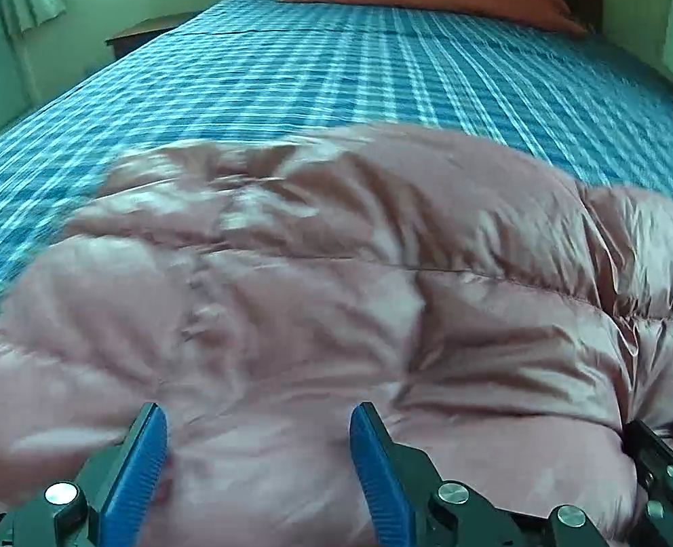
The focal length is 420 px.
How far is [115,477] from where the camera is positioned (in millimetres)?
70

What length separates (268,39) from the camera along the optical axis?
644 mm

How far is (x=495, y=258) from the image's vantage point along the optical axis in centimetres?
15.8

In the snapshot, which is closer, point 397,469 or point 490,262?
point 397,469

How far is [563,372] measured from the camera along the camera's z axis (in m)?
0.129

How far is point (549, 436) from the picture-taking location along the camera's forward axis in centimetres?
11.4

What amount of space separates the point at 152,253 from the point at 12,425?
8.9 cm

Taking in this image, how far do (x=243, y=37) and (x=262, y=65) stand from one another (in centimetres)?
22.5

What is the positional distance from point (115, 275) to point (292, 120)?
250mm

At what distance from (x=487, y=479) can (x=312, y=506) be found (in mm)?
51

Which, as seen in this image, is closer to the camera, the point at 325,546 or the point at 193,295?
the point at 325,546

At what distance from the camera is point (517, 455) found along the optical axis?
0.110m

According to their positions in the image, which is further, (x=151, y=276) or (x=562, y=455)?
(x=151, y=276)

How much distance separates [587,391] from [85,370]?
0.178 m

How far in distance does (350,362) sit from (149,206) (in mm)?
119

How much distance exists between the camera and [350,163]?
0.182m

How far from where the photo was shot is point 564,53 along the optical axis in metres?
0.762

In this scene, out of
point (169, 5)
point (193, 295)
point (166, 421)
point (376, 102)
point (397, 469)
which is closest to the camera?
point (397, 469)

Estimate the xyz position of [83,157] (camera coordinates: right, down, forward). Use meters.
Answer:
(-0.217, -0.108, 0.310)

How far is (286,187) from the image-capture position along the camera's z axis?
7.09 inches

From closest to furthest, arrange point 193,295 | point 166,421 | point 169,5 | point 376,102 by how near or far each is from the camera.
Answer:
point 166,421 < point 193,295 < point 376,102 < point 169,5

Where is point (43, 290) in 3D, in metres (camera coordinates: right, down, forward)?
(-0.121, 0.005, 0.144)

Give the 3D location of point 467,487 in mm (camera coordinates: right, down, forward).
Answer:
(29, 43, 75)
